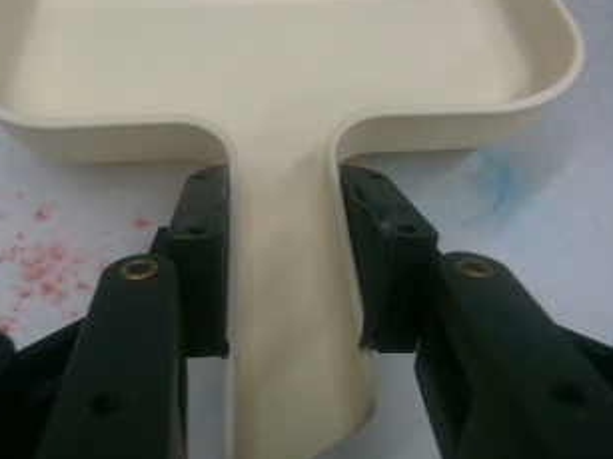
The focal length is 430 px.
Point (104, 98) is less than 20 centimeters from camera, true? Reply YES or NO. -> YES.
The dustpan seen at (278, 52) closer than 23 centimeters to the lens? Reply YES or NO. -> YES.
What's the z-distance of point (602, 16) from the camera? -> 17.3 centimeters.
